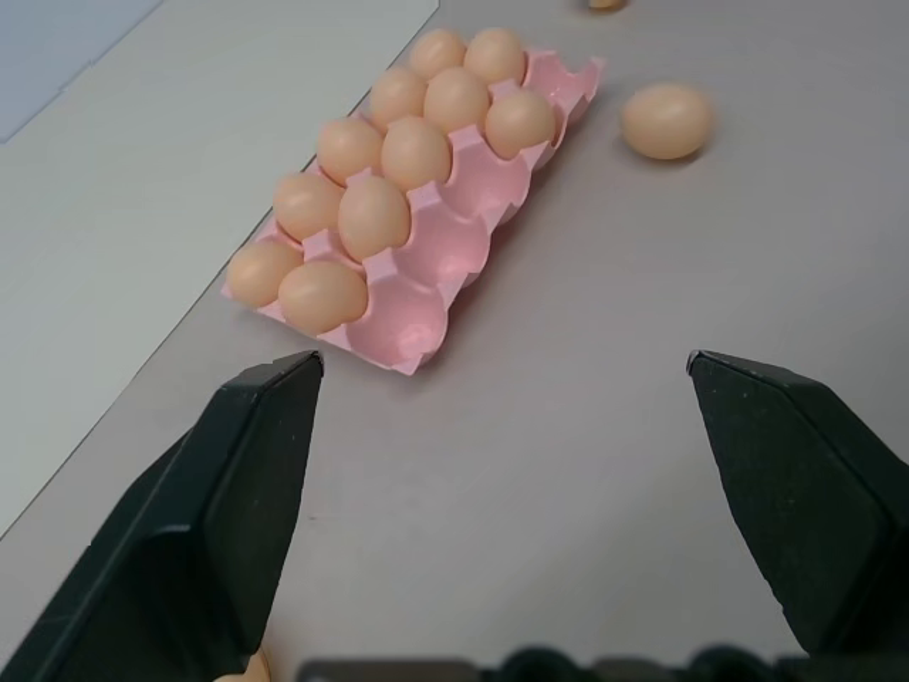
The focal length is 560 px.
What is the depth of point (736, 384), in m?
0.09
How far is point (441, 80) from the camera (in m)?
0.32
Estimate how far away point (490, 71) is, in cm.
33.0
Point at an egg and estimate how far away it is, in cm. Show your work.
Pixel: (668, 117)
Edges: (622, 128), (714, 115)
Size in the image = sqrt((714 - 622)^2 + (128 - 115)^2) = 93 px
Physical size ≈ 4.5 cm
Distance = focal length * physical size / size in the image = 560 * 4.5 / 93 = 27.1 cm
